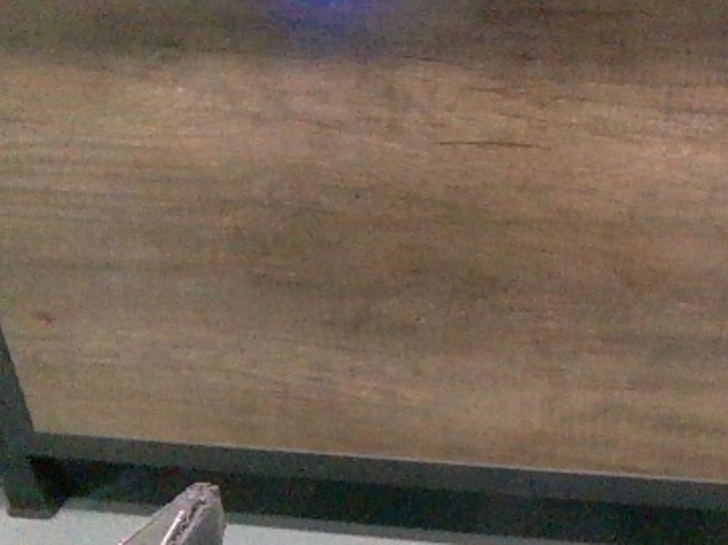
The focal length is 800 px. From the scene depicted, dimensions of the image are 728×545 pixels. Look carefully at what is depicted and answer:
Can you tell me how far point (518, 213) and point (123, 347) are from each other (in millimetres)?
349

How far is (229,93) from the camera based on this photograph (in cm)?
56.5

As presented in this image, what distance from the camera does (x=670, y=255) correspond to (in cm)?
54.4

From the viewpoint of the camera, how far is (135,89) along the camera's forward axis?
1.901ft

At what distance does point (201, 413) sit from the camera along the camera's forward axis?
27.88 inches

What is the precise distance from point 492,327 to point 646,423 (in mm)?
153

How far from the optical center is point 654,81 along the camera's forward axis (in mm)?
495

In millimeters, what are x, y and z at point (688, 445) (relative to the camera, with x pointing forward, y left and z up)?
(618, -266, -142)

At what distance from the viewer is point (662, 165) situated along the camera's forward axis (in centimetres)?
51.7

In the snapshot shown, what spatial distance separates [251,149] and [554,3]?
227 mm

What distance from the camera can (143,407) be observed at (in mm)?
718

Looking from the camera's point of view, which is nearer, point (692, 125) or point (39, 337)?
point (692, 125)

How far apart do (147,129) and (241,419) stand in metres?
0.26

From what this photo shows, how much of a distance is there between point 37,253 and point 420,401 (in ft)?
1.05

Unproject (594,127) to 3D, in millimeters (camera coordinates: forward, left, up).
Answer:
(517, -151, 95)

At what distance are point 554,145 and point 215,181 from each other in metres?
0.24

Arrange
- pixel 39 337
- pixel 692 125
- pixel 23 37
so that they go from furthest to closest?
pixel 39 337 → pixel 23 37 → pixel 692 125

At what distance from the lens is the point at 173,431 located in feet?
2.38

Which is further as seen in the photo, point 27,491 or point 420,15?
point 27,491

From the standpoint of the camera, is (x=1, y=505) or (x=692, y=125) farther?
(x=1, y=505)

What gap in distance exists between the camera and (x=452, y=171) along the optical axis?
1.817 feet

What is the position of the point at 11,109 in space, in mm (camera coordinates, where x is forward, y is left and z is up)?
(609, 245, 113)

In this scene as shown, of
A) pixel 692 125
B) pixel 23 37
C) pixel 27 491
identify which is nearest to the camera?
pixel 692 125
